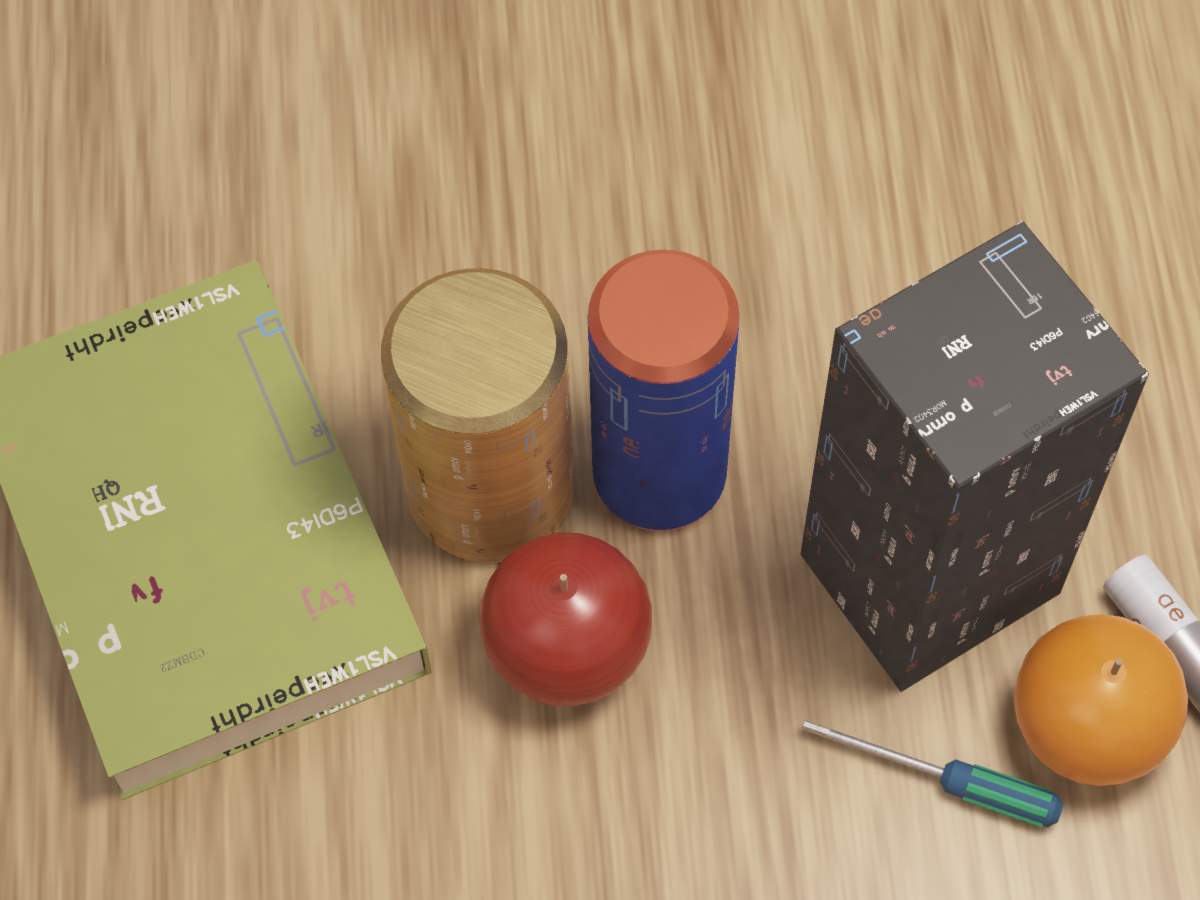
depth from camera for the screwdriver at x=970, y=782 36.2 in
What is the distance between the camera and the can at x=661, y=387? 34.0 in
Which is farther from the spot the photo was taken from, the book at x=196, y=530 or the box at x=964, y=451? the book
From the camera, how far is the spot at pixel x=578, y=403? 39.5 in
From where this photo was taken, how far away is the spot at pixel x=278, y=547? 37.3 in
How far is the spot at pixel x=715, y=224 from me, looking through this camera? 40.9 in
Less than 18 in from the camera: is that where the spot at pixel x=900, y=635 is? no
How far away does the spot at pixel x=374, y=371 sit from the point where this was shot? 39.8 in
